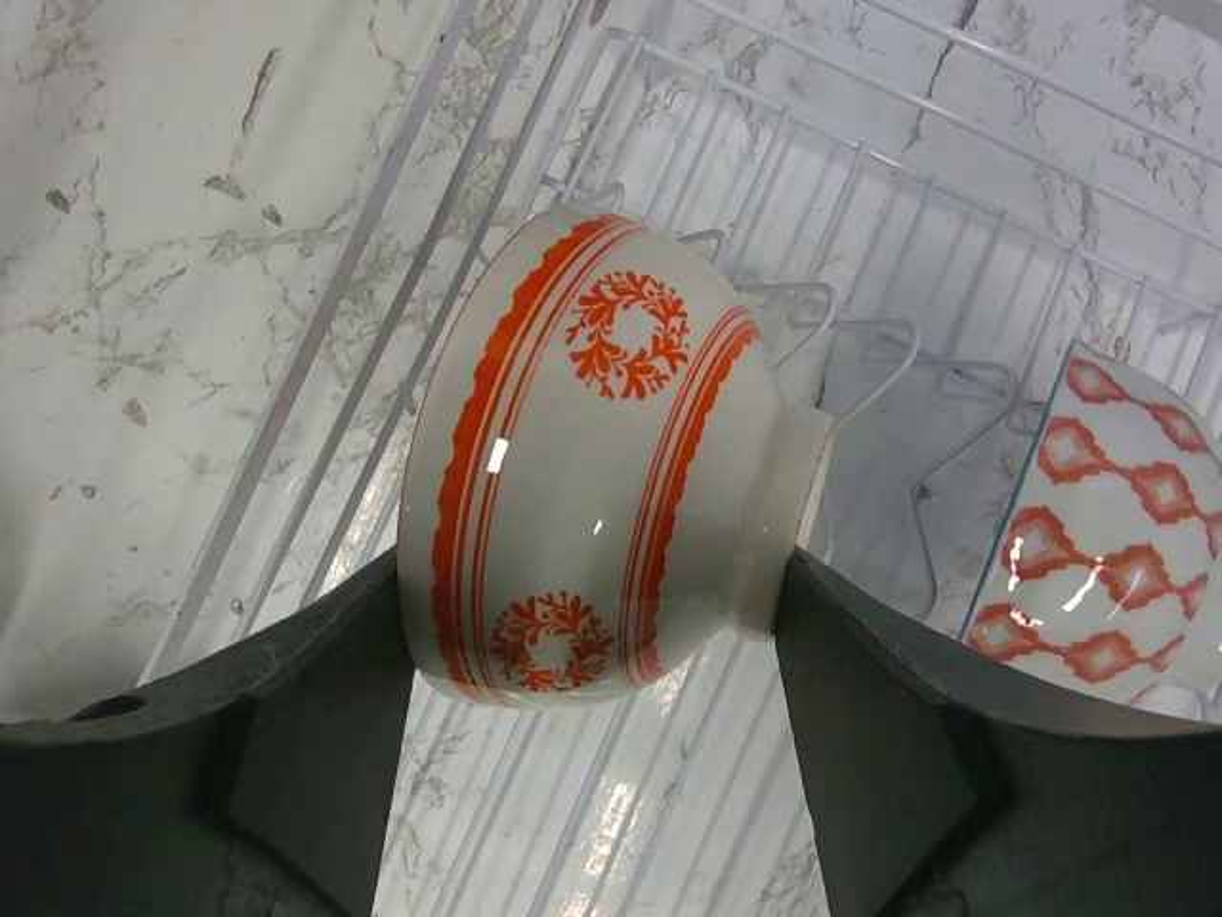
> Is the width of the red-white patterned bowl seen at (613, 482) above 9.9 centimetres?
No.
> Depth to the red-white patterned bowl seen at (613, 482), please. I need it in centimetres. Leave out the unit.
12.3
